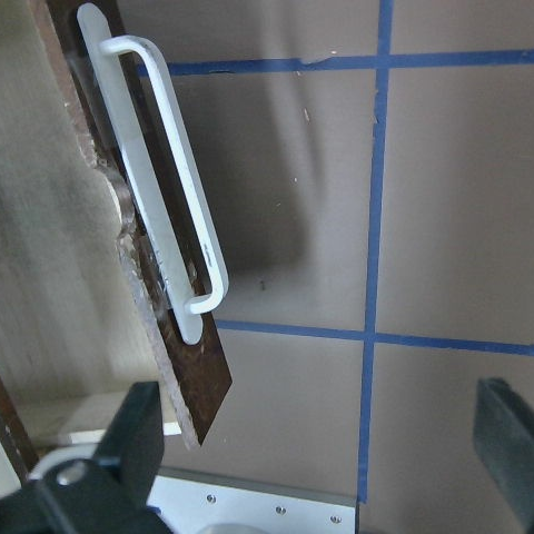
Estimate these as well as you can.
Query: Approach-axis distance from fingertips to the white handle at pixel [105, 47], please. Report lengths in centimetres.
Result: Moving straight along its axis, the tool tip reaches the level of the white handle at pixel [105, 47] after 13.8 centimetres.
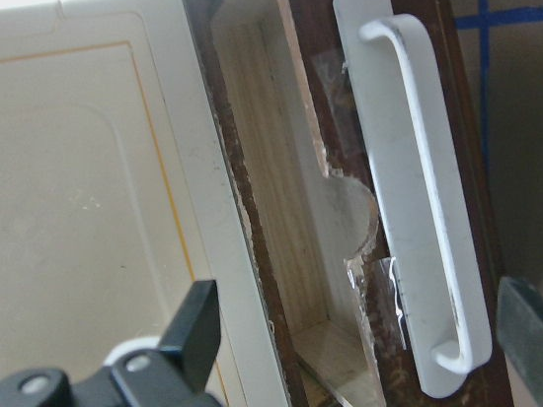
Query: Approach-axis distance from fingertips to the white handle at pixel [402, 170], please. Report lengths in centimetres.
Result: Moving straight along its axis, the tool tip reaches the level of the white handle at pixel [402, 170] after 5.4 centimetres.
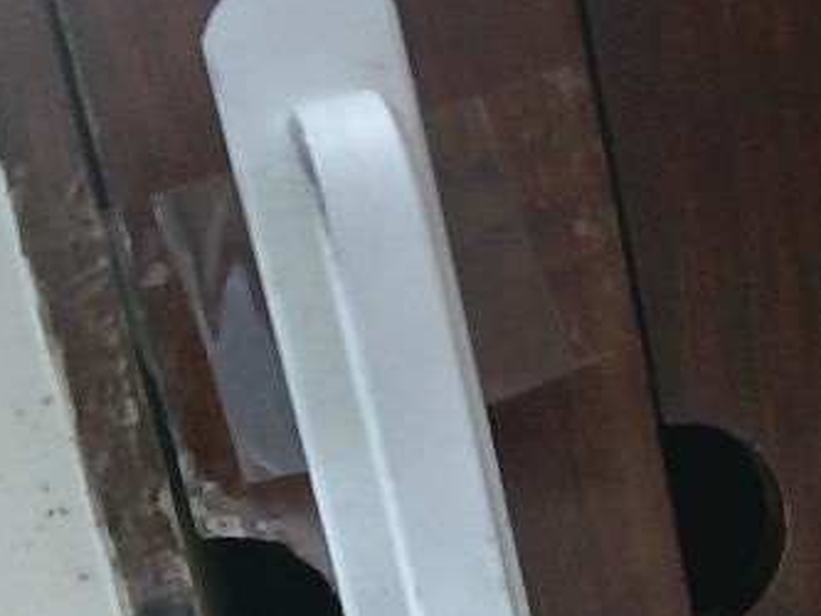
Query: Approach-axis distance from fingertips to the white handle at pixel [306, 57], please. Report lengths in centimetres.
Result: Moving straight along its axis, the tool tip reaches the level of the white handle after 2.1 centimetres.
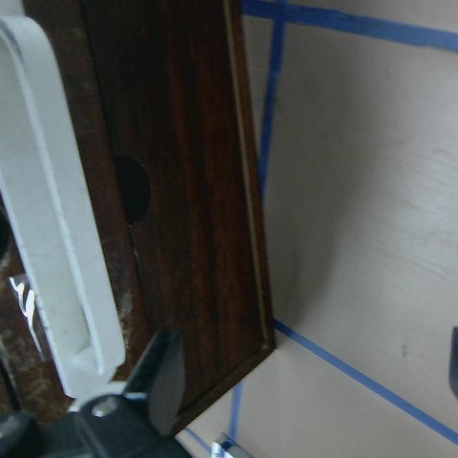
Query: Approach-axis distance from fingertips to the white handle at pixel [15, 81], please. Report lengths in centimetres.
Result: Moving straight along its axis, the tool tip reaches the level of the white handle after 3.2 centimetres.
